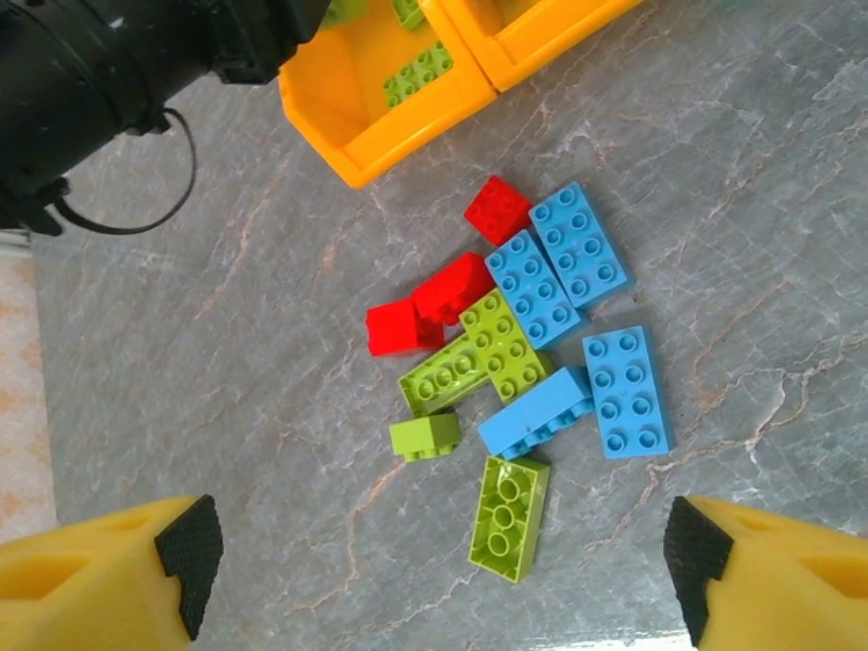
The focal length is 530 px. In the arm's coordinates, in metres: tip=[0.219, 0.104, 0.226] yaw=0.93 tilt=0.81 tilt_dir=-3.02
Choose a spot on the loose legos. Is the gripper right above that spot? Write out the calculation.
Loose legos: at (522, 326)
Where the gripper would land: (689, 423)
Offset right in the image ≈ -0.082 m
Offset up in the image ≈ 0.053 m
Image right, in the arm's axes = (cos(yaw), sin(yaw)) = (cos(0.93), sin(0.93)) = (0.598, 0.802)
Image up, in the arm's axes = (-sin(yaw), cos(yaw)) = (-0.802, 0.598)
Move = offset right * image right + offset up * image up = -0.082 * (0.598, 0.802) + 0.053 * (-0.802, 0.598) = (-0.092, -0.034) m
Target = tip + move = (0.219, 0.104) + (-0.092, -0.034) = (0.127, 0.070) m
Distance to move = sqrt((-0.092)^2 + (-0.034)^2) = 0.098 m
Lined up (within 0.02 m)? 0.098 >= 0.02, so no
